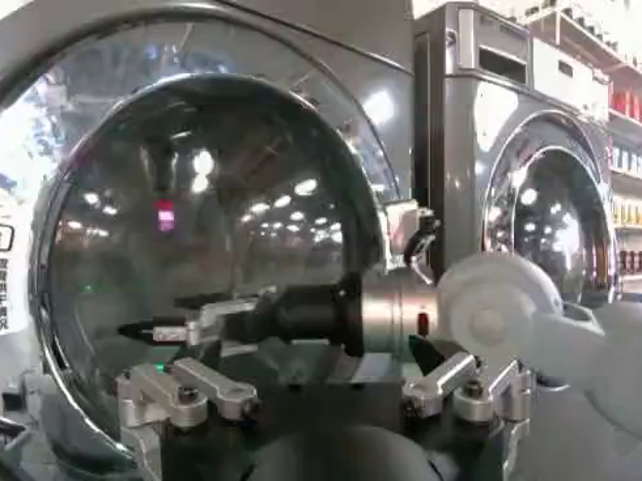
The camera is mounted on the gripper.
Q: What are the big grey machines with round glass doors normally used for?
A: They are normally used for washing or drying laundry.
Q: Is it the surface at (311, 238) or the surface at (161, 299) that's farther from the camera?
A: The surface at (311, 238)
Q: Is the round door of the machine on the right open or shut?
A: The round door of the machine on the right is shut.
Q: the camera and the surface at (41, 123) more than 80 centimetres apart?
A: Nope
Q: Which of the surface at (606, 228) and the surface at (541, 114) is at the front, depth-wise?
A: The surface at (541, 114)
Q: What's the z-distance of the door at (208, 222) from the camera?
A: Approx. 50.4 centimetres
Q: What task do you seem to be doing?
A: Operating a washing machine's door
